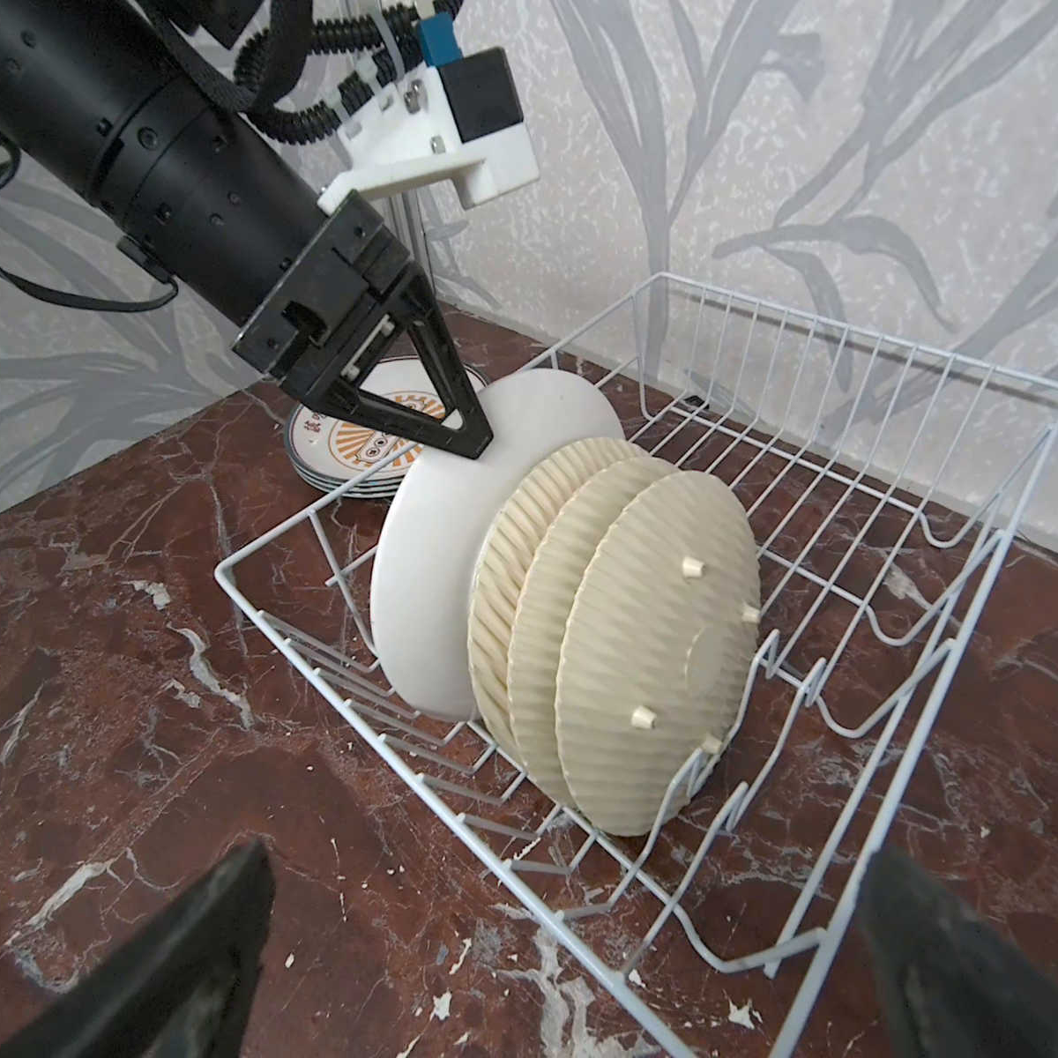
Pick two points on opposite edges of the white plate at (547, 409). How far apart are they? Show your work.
True size: about 17.4 cm
Opposite edges: (391, 685), (559, 371)
Size in the image = sqrt((559 - 391)^2 + (685 - 371)^2) = 356 px
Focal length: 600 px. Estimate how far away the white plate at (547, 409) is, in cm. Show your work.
Depth = focal length * true size / size in the image = 600 * 17.4 / 356 = 29.3 cm
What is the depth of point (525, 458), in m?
0.302
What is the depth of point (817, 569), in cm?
46.0
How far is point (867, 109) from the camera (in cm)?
43.1
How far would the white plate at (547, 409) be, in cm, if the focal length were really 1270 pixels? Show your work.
Depth = focal length * true size / size in the image = 1270 * 17.4 / 356 = 62.1 cm
